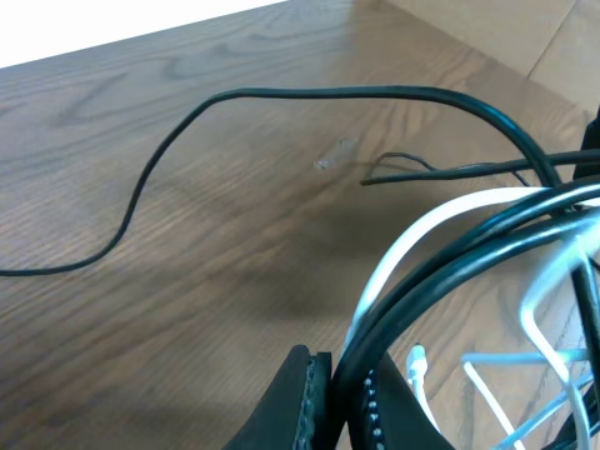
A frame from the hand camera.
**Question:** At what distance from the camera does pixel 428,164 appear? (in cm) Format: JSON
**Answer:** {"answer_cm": 48.9}

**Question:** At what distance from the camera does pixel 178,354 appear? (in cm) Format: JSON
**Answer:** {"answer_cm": 28.6}

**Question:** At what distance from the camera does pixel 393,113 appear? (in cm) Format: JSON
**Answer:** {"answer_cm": 54.9}

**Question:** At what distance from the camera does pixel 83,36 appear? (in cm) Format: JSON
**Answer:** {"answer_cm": 49.1}

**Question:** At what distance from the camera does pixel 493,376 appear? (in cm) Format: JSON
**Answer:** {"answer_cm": 31.7}

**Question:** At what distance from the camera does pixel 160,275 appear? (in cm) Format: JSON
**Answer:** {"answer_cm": 32.3}

